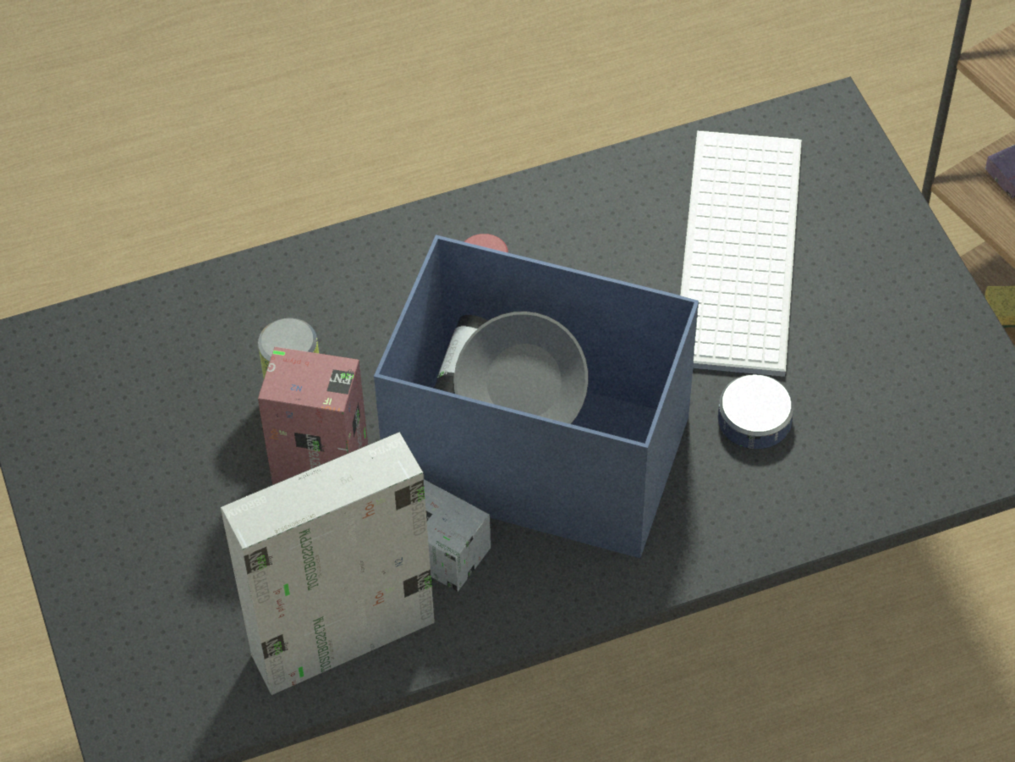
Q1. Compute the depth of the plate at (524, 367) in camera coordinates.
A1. Roughly 2.57 m

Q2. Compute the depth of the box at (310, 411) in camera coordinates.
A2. Roughly 2.51 m

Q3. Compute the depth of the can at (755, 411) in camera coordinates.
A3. Roughly 2.66 m

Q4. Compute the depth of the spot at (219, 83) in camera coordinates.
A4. Roughly 4.05 m

